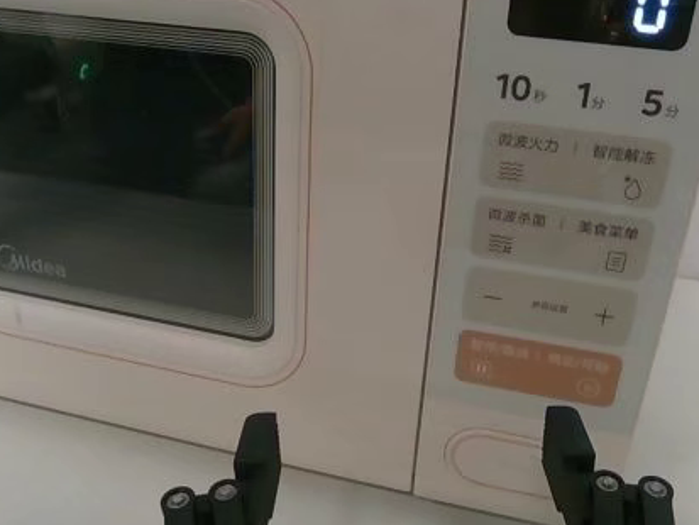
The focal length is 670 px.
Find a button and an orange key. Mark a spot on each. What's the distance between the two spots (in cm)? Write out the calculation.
Button: at (506, 464), depth ≈ 26.5 cm
Orange key: at (530, 371), depth ≈ 24.7 cm
Gap in the image plane ≈ 4.2 cm
Depth gap = 26.5 - 24.7 = 1.8 cm
Straight-line distance = √(gap in the image plane² + depth gap²) = √(4.2² + 1.8²) = 4.6 cm
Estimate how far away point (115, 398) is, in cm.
30.6
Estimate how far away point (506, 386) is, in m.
0.252
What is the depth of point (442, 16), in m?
0.209
